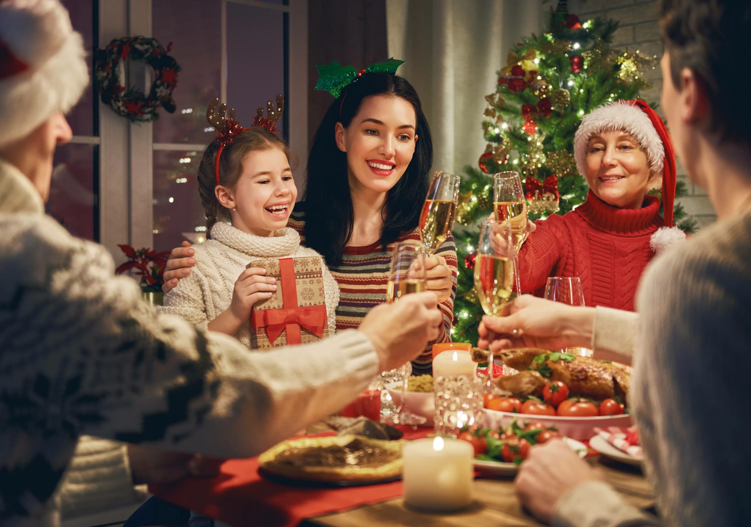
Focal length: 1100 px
Can I get the width of the champagne glass at <395, 291>, in feet?
=> Approx. 0.2 feet
From where this photo was taken, how far away is the champagne glass at <395, 291>, in feet?
=> Approx. 4.7 feet
The champagne glass at <395, 291> and the red santa hat with white trim at <652, 146>: distance, in feet?
=> Approx. 3.9 feet
Please report the distance between the lens and the red santa hat with white trim at <652, 146>. In feet, please.
=> Approx. 8.0 feet
Work out how long the champagne glass at <395, 291> is. In feet, please.
=> Approx. 0.8 feet
